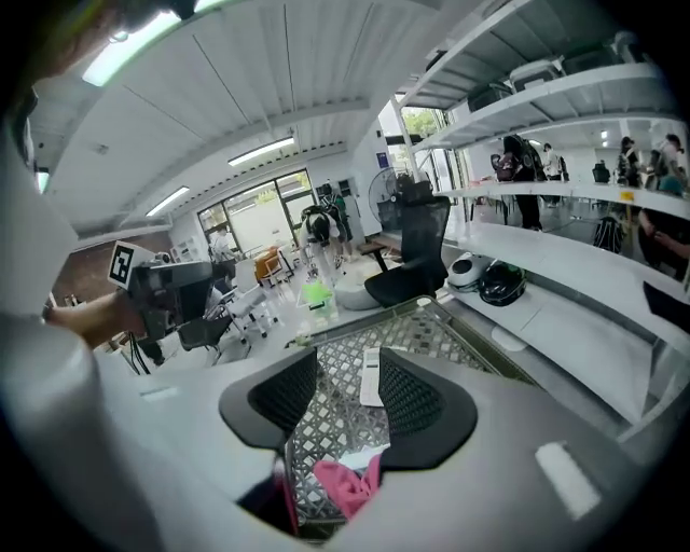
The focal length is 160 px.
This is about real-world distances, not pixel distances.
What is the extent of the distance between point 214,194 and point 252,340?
13.799ft

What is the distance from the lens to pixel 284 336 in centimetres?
174.8

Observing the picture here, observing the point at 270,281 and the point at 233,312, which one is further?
the point at 270,281

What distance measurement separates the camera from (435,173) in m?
4.860

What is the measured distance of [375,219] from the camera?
4200mm

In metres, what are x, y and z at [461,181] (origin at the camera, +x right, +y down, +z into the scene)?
(1.199, -0.902, 1.340)

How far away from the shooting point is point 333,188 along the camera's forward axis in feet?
12.525

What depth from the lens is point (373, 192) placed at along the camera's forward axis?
169.51 inches

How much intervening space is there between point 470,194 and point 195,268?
127.2 centimetres

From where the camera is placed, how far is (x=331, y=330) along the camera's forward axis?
0.623 m

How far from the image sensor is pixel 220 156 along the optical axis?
2291 millimetres

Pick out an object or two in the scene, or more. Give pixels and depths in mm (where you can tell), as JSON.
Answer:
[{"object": "calculator", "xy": [371, 377], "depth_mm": 366}, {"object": "cloth", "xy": [345, 479]}]

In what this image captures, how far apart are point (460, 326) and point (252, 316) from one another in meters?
2.242

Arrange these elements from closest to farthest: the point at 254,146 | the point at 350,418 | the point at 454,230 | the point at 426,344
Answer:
the point at 350,418, the point at 426,344, the point at 454,230, the point at 254,146

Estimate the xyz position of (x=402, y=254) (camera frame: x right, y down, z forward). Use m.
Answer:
(0.525, -0.130, 1.439)

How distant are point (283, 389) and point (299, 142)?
4.329 metres

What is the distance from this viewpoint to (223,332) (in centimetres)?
131.7

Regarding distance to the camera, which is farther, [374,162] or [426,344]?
[374,162]
